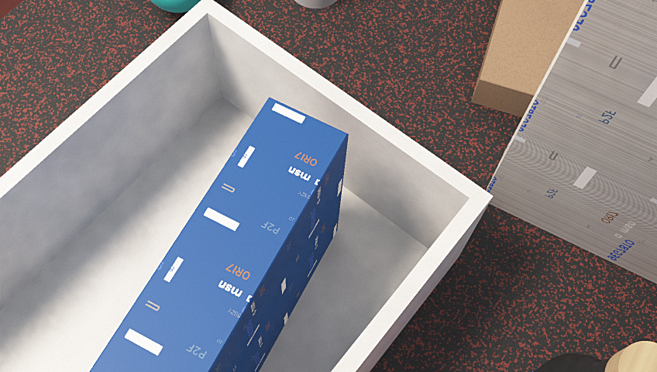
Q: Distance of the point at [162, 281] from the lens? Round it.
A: 42 cm
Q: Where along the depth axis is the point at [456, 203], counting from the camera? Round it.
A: 51 cm
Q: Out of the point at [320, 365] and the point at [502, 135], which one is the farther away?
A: the point at [502, 135]
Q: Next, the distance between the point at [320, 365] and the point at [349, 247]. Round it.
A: 10 cm
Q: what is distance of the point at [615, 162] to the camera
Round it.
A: 49 cm
